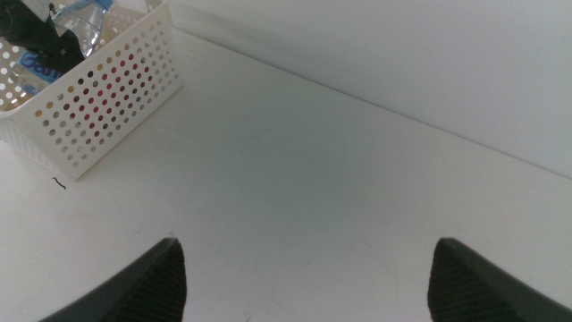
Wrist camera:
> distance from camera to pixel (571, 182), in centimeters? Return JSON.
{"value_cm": 50}
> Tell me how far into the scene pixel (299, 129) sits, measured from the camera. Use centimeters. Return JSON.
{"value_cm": 59}
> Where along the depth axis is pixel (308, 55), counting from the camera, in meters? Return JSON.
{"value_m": 0.63}
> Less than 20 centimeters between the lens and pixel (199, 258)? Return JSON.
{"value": false}
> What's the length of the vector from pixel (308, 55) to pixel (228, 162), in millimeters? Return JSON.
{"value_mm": 219}
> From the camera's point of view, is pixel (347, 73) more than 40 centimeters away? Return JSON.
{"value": true}
